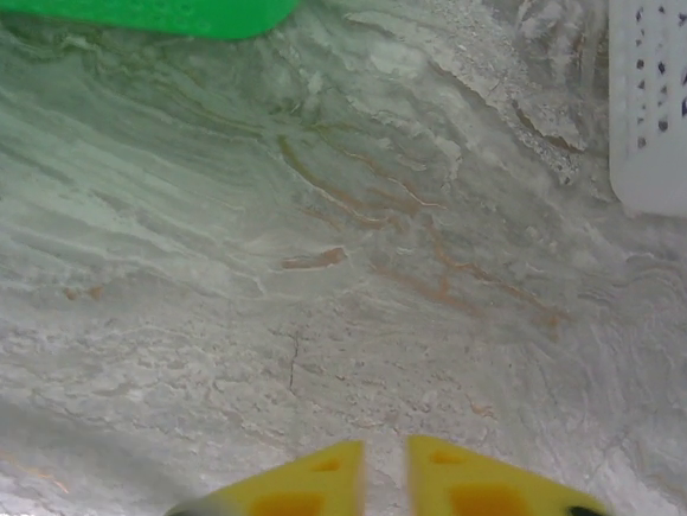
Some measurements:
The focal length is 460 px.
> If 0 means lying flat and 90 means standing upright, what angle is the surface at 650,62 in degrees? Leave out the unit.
74
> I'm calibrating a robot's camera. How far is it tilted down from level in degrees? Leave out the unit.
78
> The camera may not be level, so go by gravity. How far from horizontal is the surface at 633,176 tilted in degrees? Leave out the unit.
74
